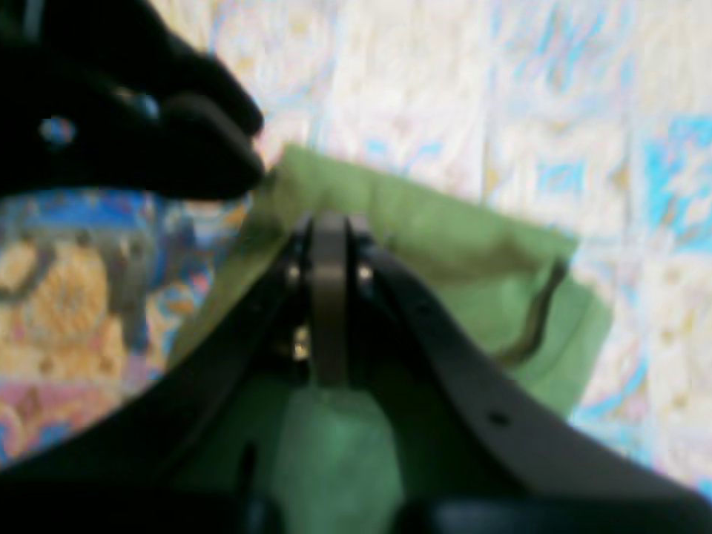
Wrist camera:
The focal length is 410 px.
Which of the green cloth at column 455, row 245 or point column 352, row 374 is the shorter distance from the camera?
Point column 352, row 374

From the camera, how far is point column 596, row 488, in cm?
4.7 centimeters

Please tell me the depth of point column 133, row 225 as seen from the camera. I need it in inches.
9.0 inches

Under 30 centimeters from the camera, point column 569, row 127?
Yes

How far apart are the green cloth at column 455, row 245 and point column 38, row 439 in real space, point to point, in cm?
23.6 centimeters

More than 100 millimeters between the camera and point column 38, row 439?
Yes

